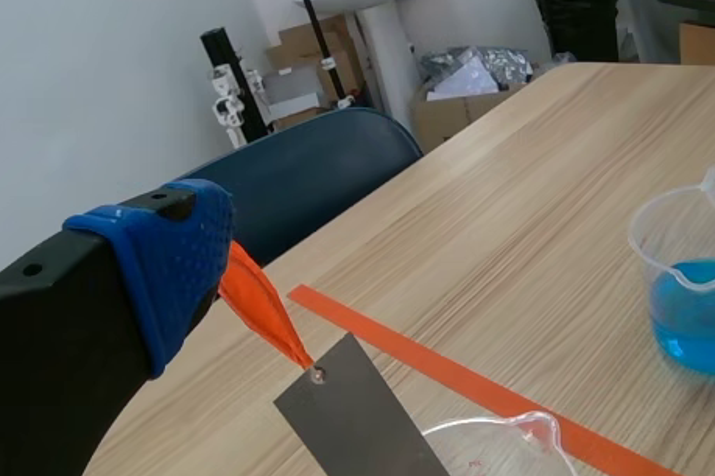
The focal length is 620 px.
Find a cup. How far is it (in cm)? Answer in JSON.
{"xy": [701, 330], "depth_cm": 33.9}
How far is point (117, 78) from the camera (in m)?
1.504
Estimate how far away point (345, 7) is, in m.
2.261
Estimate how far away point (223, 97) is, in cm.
182.7
